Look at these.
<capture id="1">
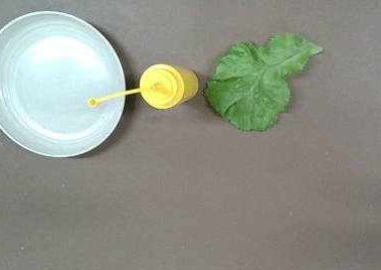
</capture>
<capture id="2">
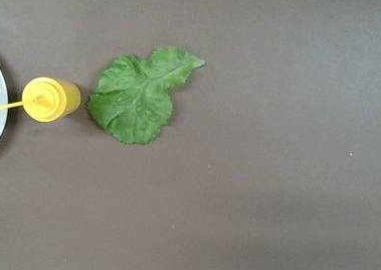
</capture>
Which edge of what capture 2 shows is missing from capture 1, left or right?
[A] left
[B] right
[B] right
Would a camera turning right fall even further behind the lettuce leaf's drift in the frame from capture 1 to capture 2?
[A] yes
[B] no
[A] yes
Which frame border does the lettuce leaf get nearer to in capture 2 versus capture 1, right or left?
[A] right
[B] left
[B] left
